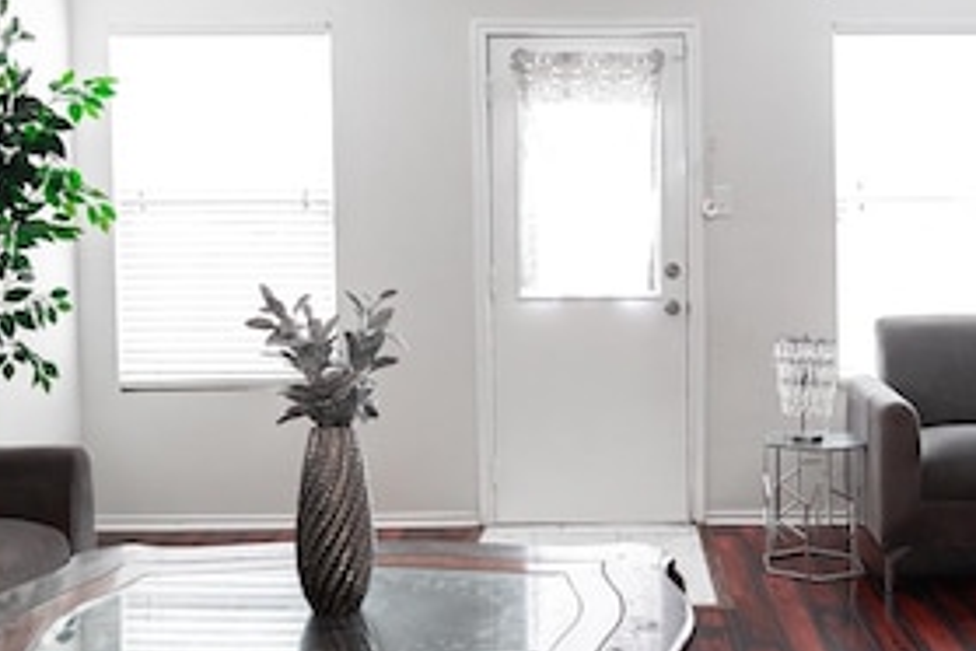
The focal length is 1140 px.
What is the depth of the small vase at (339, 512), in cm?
223.4
